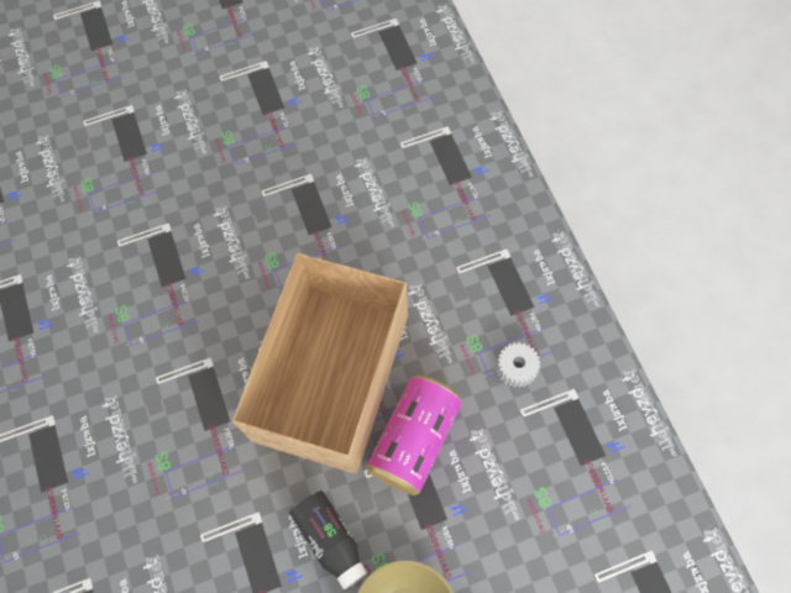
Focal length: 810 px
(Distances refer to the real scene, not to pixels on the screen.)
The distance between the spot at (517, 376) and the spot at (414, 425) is 14.6 centimeters.
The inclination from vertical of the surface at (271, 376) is 1°.
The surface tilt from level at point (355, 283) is 90°.
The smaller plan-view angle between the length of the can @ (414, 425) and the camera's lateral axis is 64°.
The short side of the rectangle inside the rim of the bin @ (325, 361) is 12.7 centimeters.
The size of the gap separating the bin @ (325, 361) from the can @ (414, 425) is 1.2 centimeters.
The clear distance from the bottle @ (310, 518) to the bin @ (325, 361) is 3.1 centimeters.
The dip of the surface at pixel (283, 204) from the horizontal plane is 0°.
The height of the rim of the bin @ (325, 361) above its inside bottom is 10.9 centimeters.
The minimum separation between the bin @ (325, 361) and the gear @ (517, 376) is 12.2 centimeters.
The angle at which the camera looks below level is 69°.
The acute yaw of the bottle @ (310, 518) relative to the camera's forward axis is 30°.
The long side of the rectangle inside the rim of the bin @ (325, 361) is 20.1 centimeters.
